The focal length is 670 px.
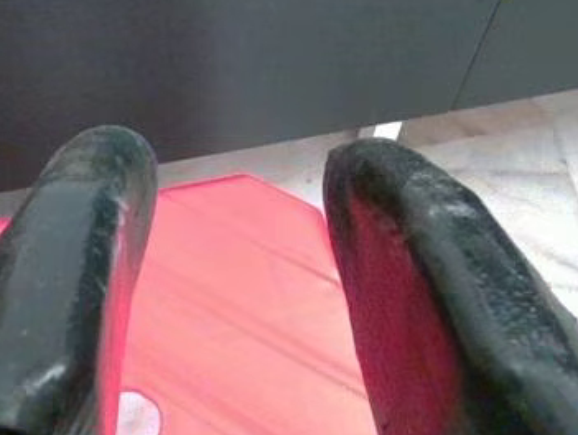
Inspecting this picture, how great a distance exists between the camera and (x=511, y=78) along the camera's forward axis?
29.92 inches

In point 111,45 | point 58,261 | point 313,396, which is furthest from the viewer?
point 111,45

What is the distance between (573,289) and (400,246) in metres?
0.934

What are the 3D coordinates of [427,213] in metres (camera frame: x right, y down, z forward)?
(0.014, -0.001, 0.072)

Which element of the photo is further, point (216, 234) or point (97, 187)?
point (216, 234)

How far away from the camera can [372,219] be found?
79mm

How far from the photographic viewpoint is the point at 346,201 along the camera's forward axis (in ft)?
0.296

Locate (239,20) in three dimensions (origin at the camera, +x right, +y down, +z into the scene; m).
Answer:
(-0.043, -0.170, 0.559)

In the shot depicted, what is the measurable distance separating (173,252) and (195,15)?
251 mm

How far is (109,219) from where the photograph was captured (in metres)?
0.067

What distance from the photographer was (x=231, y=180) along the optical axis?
416 millimetres

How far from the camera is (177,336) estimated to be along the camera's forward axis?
1.136 feet

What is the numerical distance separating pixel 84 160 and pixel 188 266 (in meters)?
0.300

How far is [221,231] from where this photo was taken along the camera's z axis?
0.387 m

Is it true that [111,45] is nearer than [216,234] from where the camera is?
No

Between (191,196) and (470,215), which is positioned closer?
(470,215)

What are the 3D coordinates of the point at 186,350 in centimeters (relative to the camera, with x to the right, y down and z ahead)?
(-5.3, 6.7, 34.3)

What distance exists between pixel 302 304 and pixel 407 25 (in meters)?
0.369

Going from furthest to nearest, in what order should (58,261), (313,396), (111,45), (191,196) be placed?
(111,45) > (191,196) > (313,396) > (58,261)

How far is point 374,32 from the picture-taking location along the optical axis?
2.054 ft

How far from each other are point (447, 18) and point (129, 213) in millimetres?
625

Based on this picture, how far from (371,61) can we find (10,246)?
628mm

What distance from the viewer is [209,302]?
0.360 metres
